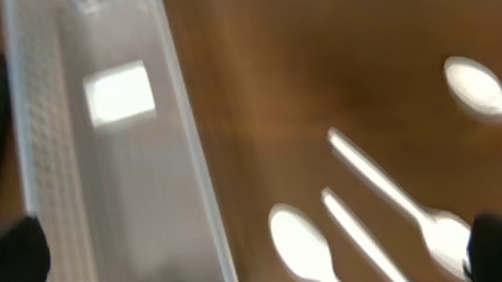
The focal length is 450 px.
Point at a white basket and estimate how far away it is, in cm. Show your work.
Pixel: (116, 177)
Edges: (21, 169), (193, 126)
Apparent span = √((193 - 21)² + (169 - 126)²) = 177 px
Real span ≈ 14.8 cm
Depth = focal length · real span / apparent span = 450 · 14.8 / 177 = 37.6 cm
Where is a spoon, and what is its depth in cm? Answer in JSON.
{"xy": [300, 243], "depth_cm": 37.5}
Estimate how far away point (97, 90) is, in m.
0.433
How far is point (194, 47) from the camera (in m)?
0.448
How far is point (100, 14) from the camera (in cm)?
46.2
